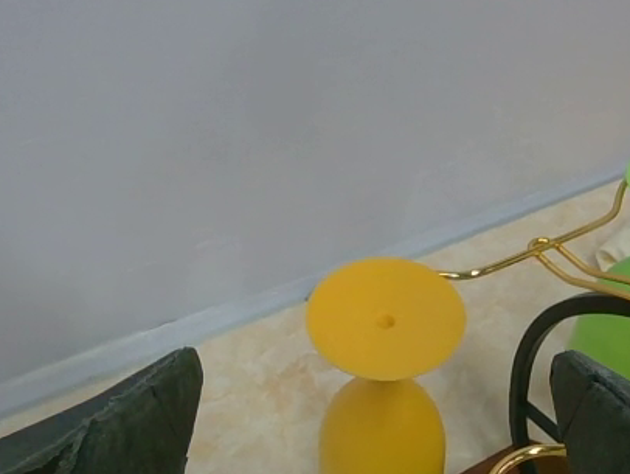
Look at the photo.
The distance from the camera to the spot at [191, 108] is 20 in.
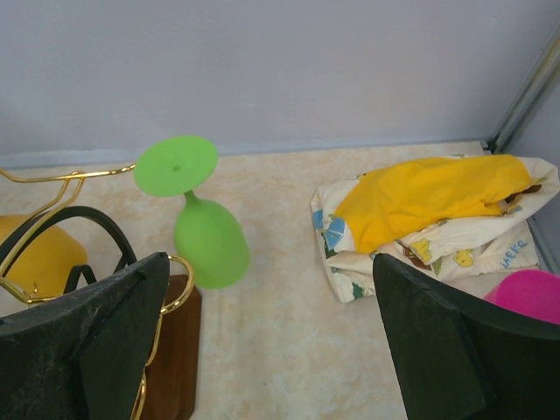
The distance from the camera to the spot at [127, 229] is 23 in.
